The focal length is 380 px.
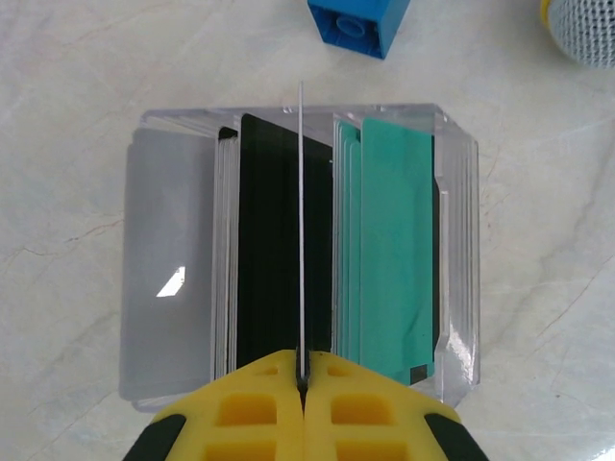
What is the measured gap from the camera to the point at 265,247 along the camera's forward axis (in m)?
0.117

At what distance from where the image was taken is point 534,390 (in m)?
0.150

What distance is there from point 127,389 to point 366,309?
0.081m

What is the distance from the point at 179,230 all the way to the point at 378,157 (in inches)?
2.78

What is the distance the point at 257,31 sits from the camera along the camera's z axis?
0.190 m

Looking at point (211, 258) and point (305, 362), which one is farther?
point (211, 258)

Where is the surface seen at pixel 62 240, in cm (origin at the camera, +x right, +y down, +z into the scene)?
(-13.8, 0.5, 21.7)

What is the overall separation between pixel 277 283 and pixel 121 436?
15.2cm

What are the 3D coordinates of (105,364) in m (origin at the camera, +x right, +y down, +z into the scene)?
(-0.108, 0.073, 0.205)

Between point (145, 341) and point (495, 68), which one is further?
point (495, 68)

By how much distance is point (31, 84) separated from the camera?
0.229 m

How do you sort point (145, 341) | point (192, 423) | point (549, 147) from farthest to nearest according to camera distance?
1. point (549, 147)
2. point (145, 341)
3. point (192, 423)

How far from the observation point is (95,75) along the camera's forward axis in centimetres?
21.6

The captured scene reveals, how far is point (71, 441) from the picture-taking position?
0.685 ft

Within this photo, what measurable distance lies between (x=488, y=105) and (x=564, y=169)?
0.040 m

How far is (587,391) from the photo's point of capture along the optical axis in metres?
0.145

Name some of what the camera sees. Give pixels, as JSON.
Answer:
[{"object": "thin card", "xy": [301, 220]}]

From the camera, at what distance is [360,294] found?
0.120 meters
